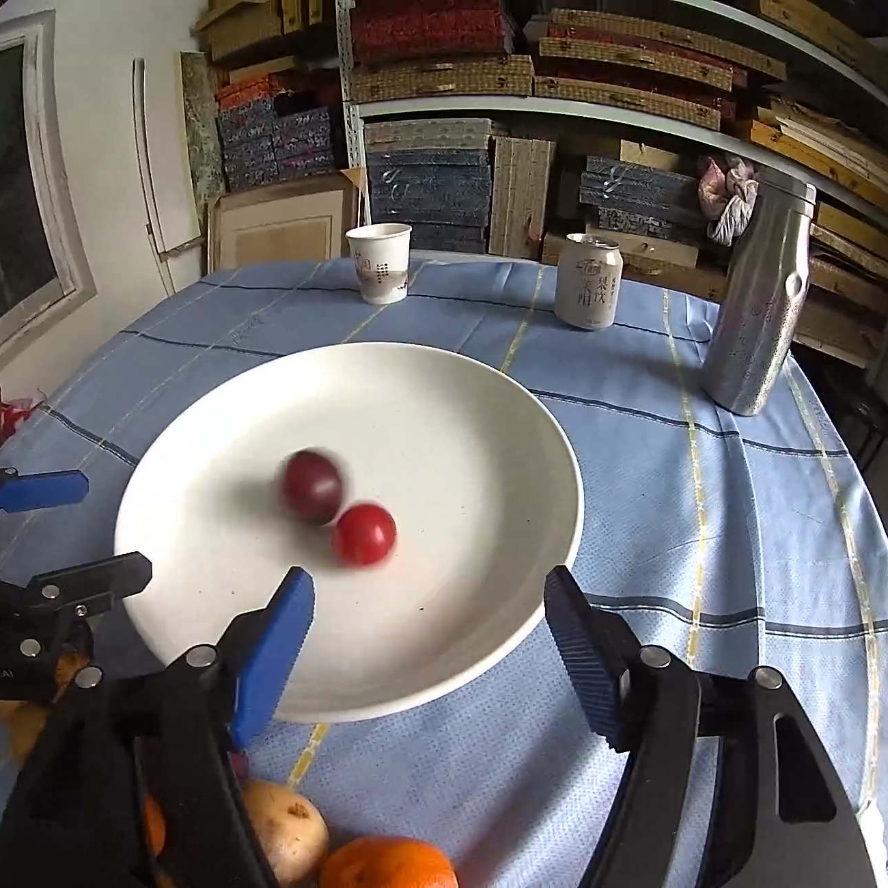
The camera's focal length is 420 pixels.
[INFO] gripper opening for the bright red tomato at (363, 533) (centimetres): 3.0
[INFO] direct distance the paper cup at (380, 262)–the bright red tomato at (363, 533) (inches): 13.3
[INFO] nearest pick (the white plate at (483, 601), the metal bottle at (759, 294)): white plate
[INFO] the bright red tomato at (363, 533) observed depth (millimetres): 185
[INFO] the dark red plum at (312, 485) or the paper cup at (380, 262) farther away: paper cup
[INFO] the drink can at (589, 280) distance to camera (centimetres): 34.9
